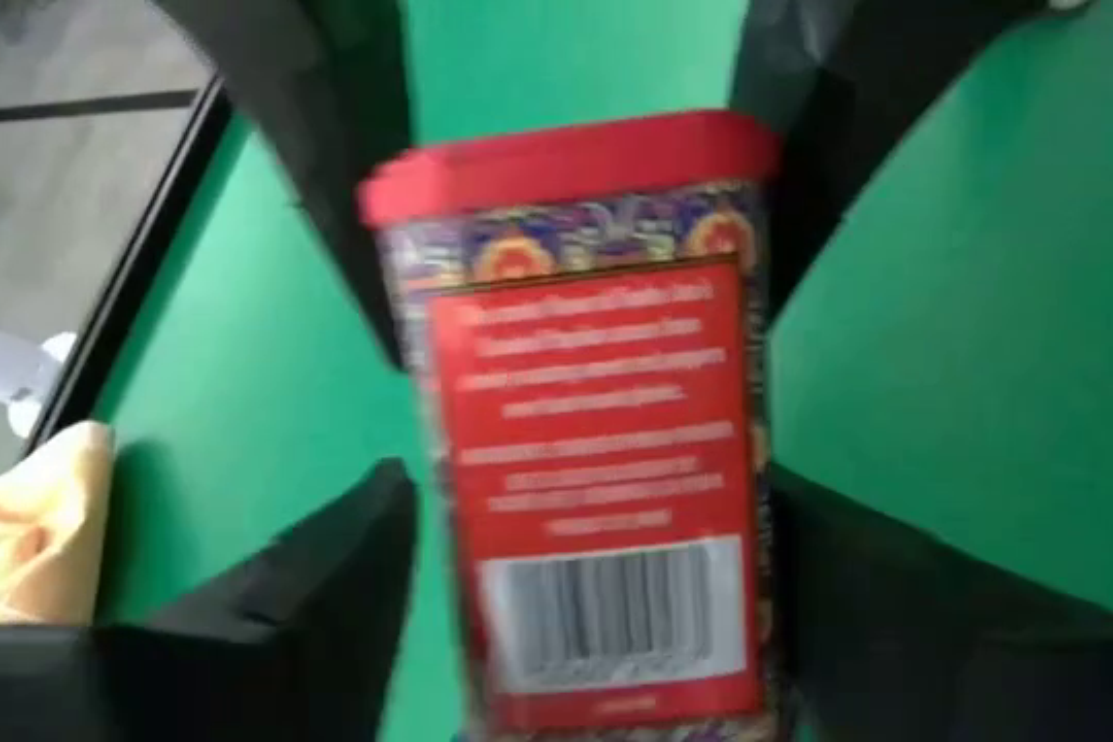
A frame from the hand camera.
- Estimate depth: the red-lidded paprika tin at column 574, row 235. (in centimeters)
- around 6.2 cm
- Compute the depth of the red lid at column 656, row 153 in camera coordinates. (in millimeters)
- around 59 mm
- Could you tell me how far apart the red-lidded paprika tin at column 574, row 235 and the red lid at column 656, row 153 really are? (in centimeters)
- around 1.0 cm
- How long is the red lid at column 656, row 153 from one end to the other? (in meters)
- around 0.041 m
